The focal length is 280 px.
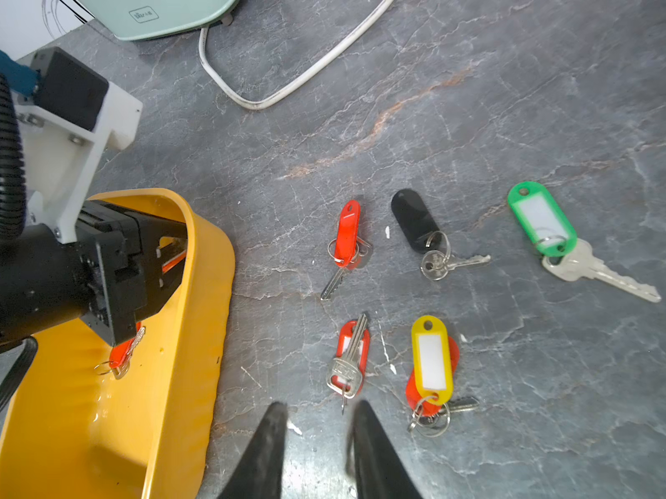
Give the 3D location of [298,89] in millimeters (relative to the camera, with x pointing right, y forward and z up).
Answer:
(-35, 271, 146)

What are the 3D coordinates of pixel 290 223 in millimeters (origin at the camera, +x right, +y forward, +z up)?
(-37, 241, 21)

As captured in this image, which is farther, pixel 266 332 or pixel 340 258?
pixel 266 332

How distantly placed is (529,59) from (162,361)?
375 mm

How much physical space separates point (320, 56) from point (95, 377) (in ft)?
1.199

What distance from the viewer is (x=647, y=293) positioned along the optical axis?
0.159 m

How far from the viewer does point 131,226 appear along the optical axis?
165mm

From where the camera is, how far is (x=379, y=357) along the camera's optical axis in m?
0.195

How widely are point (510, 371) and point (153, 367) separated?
287mm

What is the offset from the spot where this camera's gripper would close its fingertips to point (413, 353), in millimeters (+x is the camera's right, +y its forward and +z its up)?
(57, 94, -14)

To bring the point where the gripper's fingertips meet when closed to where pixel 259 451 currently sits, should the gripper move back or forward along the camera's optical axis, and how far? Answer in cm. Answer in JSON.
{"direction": "back", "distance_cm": 2.6}

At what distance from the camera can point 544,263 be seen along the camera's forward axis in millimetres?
175

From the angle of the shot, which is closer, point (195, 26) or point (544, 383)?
point (544, 383)

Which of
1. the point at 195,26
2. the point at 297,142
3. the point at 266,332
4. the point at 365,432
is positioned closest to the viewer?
the point at 365,432

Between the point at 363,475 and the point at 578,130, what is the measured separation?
226 mm

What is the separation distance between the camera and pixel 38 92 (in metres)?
0.131

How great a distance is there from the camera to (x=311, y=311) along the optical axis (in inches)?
8.59

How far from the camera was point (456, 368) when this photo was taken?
180mm

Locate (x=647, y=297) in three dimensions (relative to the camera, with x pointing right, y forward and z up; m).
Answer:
(0.168, 0.158, -0.024)

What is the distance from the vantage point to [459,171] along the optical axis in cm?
20.5

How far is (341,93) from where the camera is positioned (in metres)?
0.253

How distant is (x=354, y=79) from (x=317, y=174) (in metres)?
0.088

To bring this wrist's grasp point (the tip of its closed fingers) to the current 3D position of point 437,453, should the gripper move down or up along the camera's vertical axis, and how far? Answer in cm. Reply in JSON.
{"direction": "down", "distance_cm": 6.5}

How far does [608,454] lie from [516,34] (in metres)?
0.254

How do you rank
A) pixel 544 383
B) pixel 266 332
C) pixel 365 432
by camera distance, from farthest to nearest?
pixel 266 332 → pixel 544 383 → pixel 365 432

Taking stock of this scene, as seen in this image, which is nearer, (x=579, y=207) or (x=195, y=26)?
(x=579, y=207)

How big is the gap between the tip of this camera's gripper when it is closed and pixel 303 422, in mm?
128
